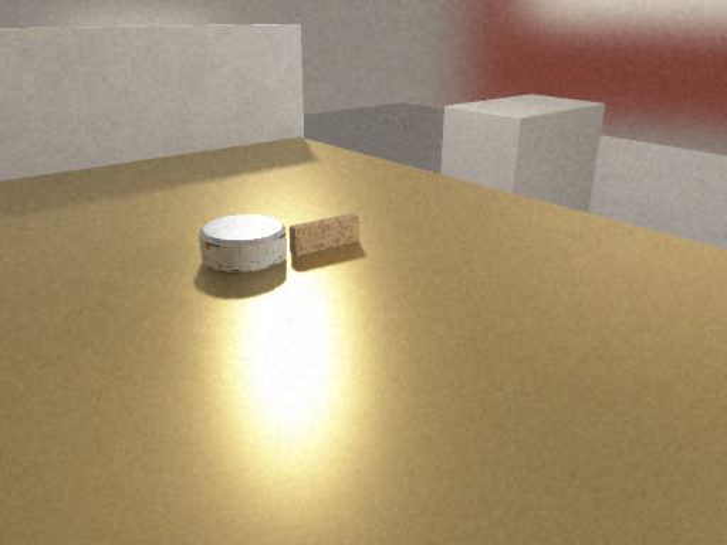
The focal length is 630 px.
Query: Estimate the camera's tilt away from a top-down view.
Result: 67°
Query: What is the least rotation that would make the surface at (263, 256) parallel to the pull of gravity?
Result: 0°
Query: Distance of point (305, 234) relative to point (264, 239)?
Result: 6 cm
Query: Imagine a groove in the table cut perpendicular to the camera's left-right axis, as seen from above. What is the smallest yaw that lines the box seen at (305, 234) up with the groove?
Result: 55°
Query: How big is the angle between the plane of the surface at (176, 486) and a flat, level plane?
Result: 0°
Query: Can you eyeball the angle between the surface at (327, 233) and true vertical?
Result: 0°
